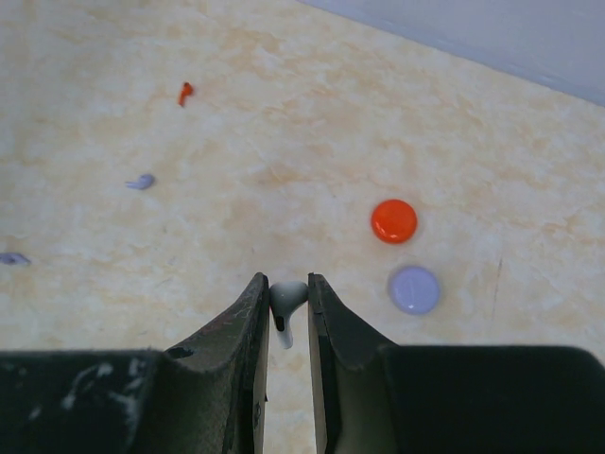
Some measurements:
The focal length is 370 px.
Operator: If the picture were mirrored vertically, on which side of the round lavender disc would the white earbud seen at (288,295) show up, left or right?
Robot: left
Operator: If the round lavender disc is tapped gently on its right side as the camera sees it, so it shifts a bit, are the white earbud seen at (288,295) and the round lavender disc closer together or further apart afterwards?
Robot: closer together
